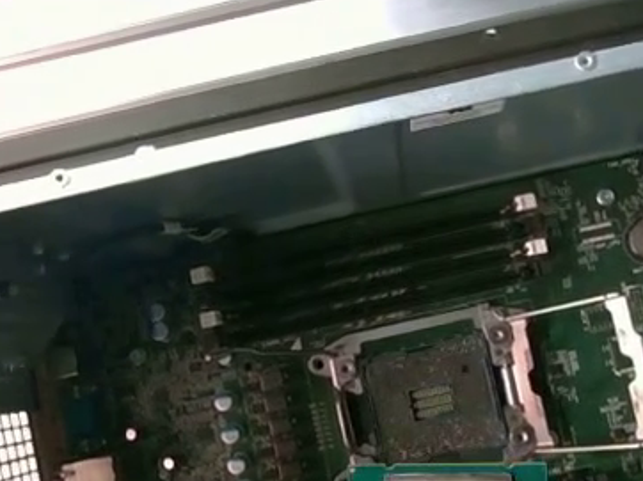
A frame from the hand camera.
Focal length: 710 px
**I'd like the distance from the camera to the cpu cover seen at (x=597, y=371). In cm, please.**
approx. 30.5 cm

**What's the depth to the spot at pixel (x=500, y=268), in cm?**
approx. 31.5 cm

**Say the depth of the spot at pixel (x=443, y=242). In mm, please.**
approx. 322 mm

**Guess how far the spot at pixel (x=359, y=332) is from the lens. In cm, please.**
approx. 32.2 cm

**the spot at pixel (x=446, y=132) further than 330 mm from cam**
no

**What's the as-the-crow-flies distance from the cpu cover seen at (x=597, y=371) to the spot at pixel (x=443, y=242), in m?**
approx. 0.092 m

